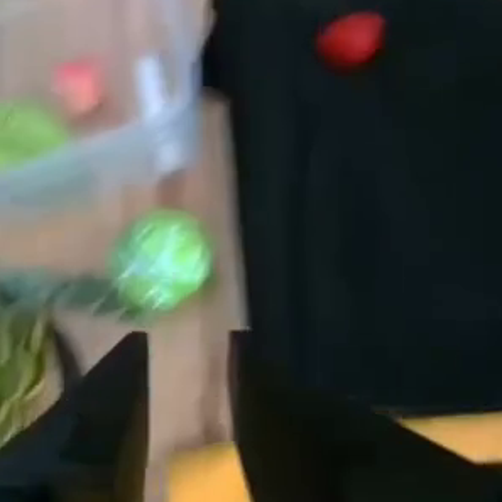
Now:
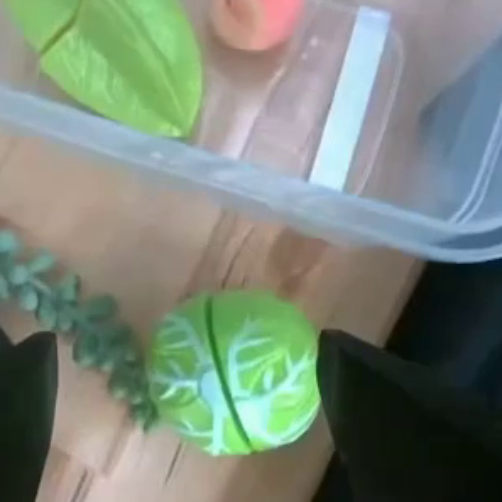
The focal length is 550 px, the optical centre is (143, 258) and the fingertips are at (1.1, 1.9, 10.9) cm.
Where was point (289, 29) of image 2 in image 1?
[99, 89]
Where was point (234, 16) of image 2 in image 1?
[68, 102]
